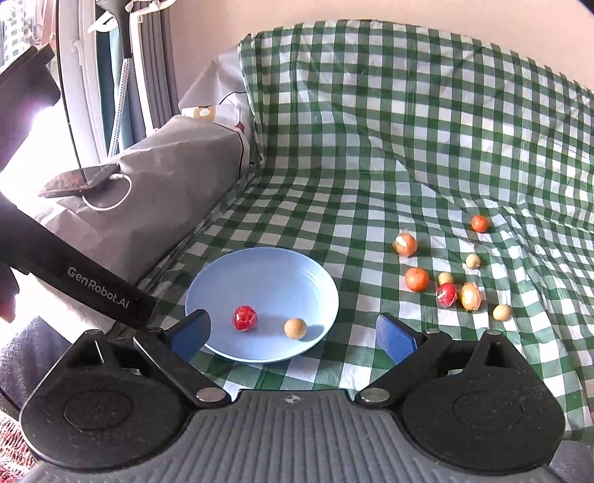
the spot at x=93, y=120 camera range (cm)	80
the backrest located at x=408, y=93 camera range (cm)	55
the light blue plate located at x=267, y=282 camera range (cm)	39
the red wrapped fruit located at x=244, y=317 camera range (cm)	32
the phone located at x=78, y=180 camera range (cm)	32
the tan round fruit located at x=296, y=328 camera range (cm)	31
